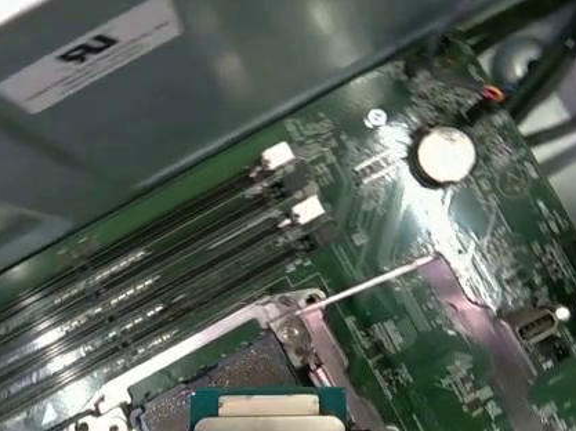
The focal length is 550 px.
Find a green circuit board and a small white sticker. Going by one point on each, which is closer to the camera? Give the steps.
Green circuit board: pixel (506, 238), depth ≈ 19.7 cm
Small white sticker: pixel (131, 35), depth ≈ 8.8 cm
Depths: 8.8 < 19.7
Closer: small white sticker
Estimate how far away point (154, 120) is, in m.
0.136
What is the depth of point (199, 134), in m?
0.171
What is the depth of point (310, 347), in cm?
18.9
